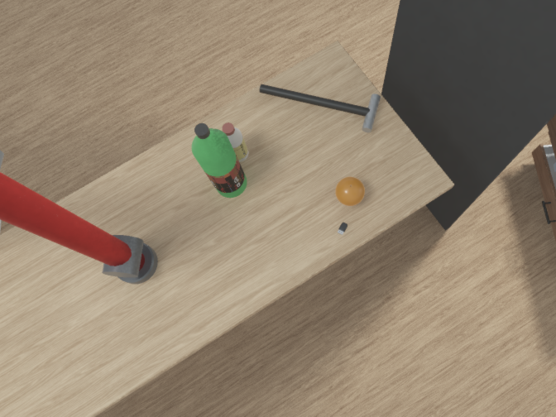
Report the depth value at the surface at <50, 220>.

In this image, the depth of the surface at <50, 220> is roughly 0.79 meters.

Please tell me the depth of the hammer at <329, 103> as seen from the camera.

The distance from the camera to the hammer at <329, 103> is 1.28 meters.

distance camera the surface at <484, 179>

In camera coordinates, the surface at <484, 179> has a depth of 1.51 meters.

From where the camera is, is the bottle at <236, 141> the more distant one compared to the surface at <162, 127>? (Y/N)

N

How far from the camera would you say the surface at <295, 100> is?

From the lens, the surface at <295, 100> is about 1.31 meters away.

